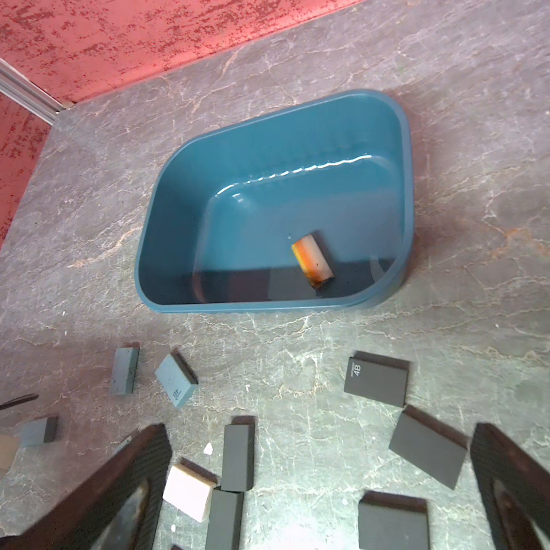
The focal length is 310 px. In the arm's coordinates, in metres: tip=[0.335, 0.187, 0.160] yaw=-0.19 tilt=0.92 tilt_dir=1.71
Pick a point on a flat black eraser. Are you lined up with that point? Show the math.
Flat black eraser: pixel (377, 381)
Where the gripper would land, going straight down: (399, 423)
Gap right in the image: about -0.013 m
Gap up in the image: about 0.026 m
Image right, in the arm's axes = (cos(yaw), sin(yaw)) = (cos(-0.19), sin(-0.19)) = (0.982, -0.189)
Image up, in the arm's axes = (-sin(yaw), cos(yaw)) = (0.189, 0.982)
Move = gap right * image right + gap up * image up = -0.013 * (0.982, -0.189) + 0.026 * (0.189, 0.982) = (-0.008, 0.028) m
New position = tip + move = (0.335, 0.187) + (-0.008, 0.028) = (0.327, 0.215) m
Distance to move = sqrt((-0.008)^2 + 0.028^2) = 0.029 m
Lined up (within 0.02 m)? 0.029 >= 0.02, so no
